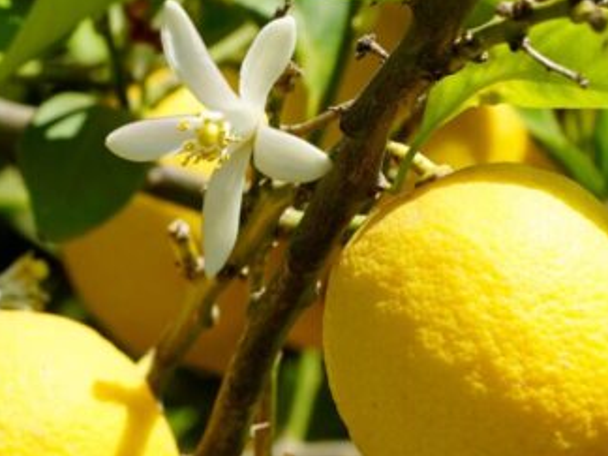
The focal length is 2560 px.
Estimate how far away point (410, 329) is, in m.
0.440
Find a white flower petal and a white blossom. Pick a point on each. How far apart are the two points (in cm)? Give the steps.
White flower petal: pixel (224, 209), depth ~ 46.6 cm
White blossom: pixel (224, 126), depth ~ 46.5 cm
Gap across the image ~ 1.5 cm
Depth gap = 46.6 - 46.5 = 0.1 cm
Distance = sqrt(gap across the image**2 + depth gap**2) = sqrt(1.5**2 + 0.1**2) = 1.5 cm
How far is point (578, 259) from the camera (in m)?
0.444
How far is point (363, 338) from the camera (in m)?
0.445
